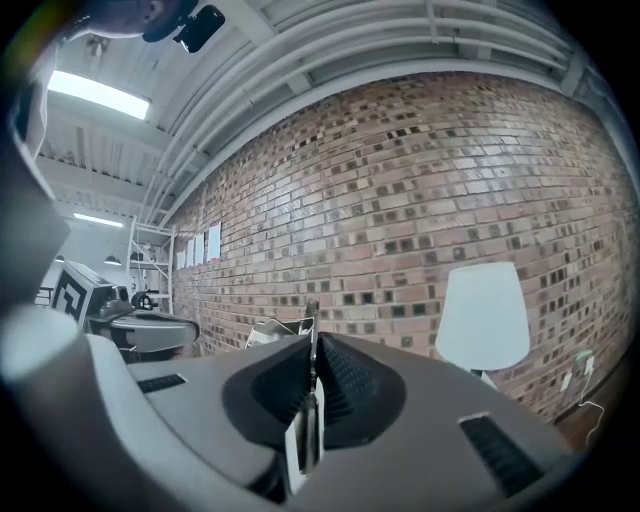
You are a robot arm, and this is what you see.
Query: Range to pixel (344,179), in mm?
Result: 639
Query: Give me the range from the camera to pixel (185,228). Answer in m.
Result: 1.467
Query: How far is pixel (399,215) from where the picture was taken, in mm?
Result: 524
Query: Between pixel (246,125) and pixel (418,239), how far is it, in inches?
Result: 69.0
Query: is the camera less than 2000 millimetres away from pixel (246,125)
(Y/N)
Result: Y
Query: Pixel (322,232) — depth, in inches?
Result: 25.8
